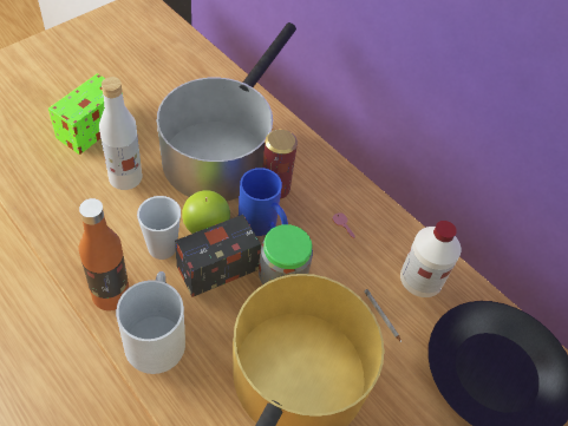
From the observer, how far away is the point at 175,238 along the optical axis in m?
1.044

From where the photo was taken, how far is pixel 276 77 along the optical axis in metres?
1.531

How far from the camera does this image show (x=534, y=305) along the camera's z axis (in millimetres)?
1275

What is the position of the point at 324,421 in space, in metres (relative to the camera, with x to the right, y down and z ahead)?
(0.049, 0.263, 0.865)

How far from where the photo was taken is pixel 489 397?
997mm

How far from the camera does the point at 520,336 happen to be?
105.3 cm

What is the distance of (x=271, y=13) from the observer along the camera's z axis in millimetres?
1416

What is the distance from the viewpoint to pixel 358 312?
0.960 meters

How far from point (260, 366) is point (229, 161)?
0.322 meters

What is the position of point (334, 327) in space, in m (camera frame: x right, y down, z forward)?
(0.076, 0.174, 1.035)

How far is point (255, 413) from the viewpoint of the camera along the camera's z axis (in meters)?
0.915

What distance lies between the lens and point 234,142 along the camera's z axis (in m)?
1.234

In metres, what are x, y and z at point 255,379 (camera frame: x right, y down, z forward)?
(-0.043, 0.240, 0.975)
